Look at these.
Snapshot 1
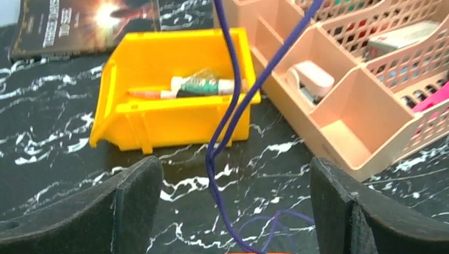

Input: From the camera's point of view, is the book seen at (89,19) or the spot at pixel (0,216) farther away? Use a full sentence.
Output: Between the spot at pixel (0,216) and the book seen at (89,19), the greater distance from the camera belongs to the book seen at (89,19).
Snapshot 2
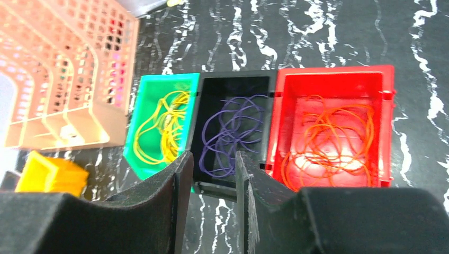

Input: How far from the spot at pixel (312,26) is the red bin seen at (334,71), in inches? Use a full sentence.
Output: The distance from the red bin seen at (334,71) to the spot at pixel (312,26) is 5.8 inches.
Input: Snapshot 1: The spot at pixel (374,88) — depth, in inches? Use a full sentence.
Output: The camera's distance to the spot at pixel (374,88) comes out to 13.9 inches.
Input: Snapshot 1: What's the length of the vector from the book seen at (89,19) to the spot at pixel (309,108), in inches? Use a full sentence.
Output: The distance from the book seen at (89,19) to the spot at pixel (309,108) is 14.4 inches.
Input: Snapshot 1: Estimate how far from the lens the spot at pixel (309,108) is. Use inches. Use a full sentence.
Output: The spot at pixel (309,108) has a depth from the camera of 16.0 inches.
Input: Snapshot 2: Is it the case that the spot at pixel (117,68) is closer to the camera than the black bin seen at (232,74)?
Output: No
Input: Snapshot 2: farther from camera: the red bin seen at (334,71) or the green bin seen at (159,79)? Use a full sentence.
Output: Between the red bin seen at (334,71) and the green bin seen at (159,79), the one lying at greater depth is the green bin.
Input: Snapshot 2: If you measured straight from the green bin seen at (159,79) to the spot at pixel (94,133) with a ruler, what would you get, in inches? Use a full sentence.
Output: The direct distance between the green bin seen at (159,79) and the spot at pixel (94,133) works out to 10.0 inches.
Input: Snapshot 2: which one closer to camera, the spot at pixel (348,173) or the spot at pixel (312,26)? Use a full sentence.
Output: In the comparison between the spot at pixel (348,173) and the spot at pixel (312,26), the closer to the camera is the spot at pixel (348,173).
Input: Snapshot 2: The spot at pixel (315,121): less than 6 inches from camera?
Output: No
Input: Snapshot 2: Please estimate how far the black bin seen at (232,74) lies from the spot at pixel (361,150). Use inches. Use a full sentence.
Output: The spot at pixel (361,150) lies at a distance from the black bin seen at (232,74) of about 7.7 inches.
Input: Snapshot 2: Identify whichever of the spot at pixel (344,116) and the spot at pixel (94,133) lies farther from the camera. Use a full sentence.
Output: Of the spot at pixel (344,116) and the spot at pixel (94,133), the one farther from the camera is the spot at pixel (94,133).
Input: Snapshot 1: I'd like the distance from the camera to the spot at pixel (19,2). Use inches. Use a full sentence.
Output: Seen from the camera, the spot at pixel (19,2) lies at a depth of 23.0 inches.
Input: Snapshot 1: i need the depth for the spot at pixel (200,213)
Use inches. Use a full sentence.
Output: The spot at pixel (200,213) is at a depth of 14.1 inches.
